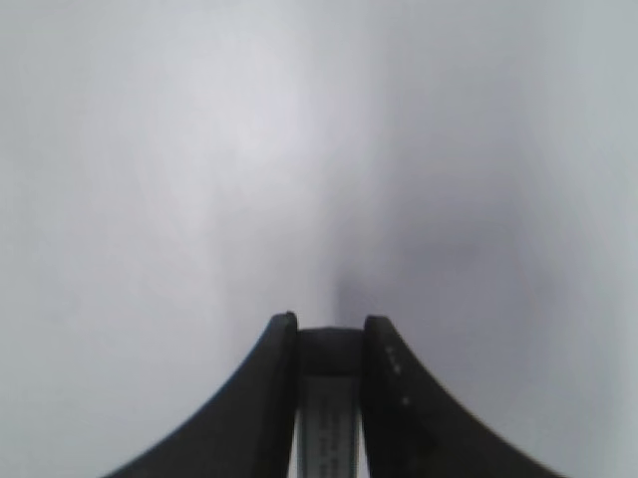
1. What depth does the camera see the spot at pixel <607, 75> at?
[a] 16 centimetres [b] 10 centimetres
[a] 16 centimetres
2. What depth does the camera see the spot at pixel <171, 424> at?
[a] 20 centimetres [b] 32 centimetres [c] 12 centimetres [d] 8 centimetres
[a] 20 centimetres
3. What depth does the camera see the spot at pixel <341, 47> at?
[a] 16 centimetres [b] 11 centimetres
[a] 16 centimetres
